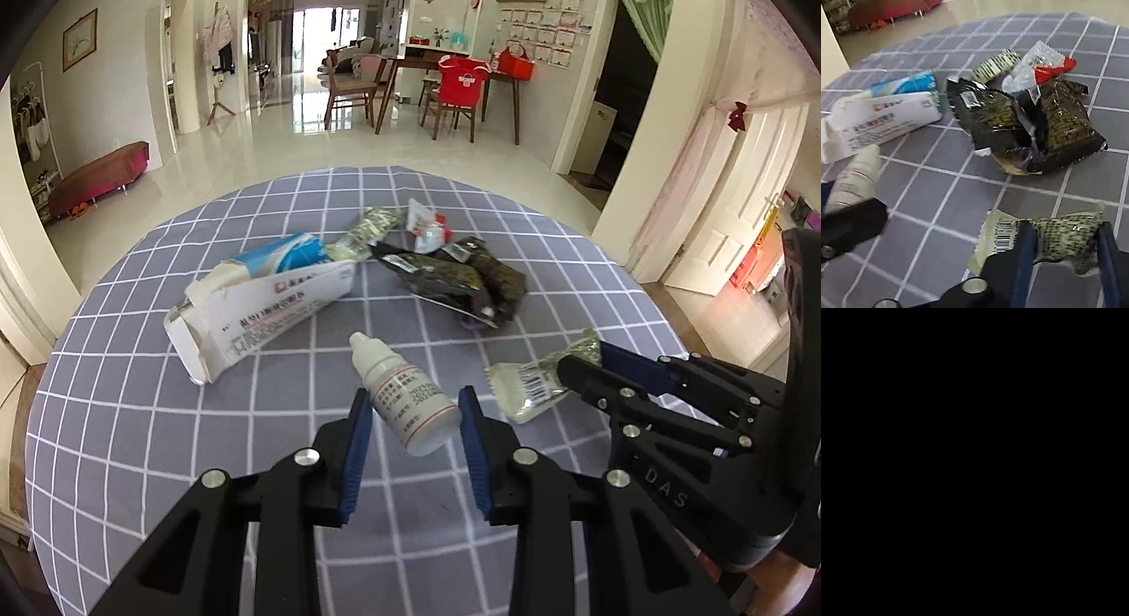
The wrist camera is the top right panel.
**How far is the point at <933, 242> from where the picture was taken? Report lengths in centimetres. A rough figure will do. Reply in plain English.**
The point at <933, 242> is at a depth of 16 cm.

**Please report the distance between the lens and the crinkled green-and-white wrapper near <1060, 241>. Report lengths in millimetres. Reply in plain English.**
The camera sees the crinkled green-and-white wrapper near <1060, 241> at a depth of 102 mm.

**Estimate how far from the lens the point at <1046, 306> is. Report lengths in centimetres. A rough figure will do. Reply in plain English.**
The camera sees the point at <1046, 306> at a depth of 11 cm.

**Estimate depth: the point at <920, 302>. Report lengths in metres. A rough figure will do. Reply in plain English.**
From the viewpoint of this photo, the point at <920, 302> is 0.14 m away.

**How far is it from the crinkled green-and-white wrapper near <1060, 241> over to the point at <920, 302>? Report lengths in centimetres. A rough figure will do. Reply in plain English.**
The vector from the crinkled green-and-white wrapper near <1060, 241> to the point at <920, 302> has a length of 8 cm.

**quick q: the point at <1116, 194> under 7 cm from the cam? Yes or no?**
no

